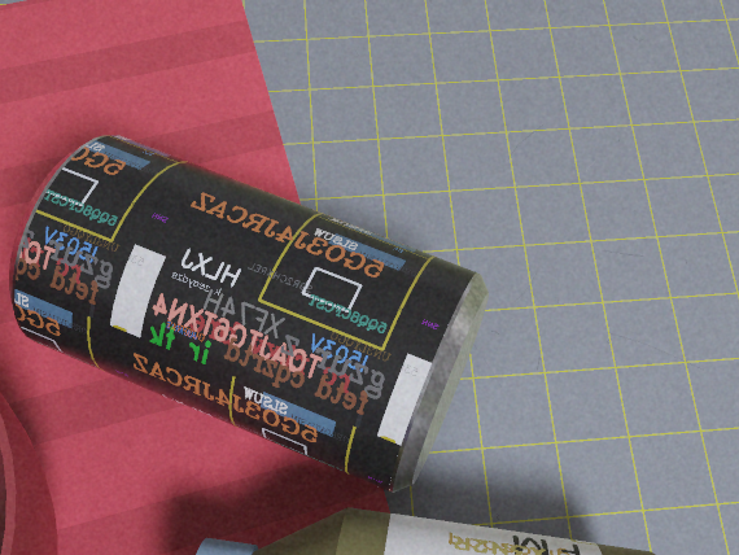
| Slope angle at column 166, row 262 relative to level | 17° |
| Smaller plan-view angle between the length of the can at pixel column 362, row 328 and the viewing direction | 66° |
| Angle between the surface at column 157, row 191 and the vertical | 74° |
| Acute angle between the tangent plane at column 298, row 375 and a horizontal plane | 39° |
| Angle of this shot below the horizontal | 64° |
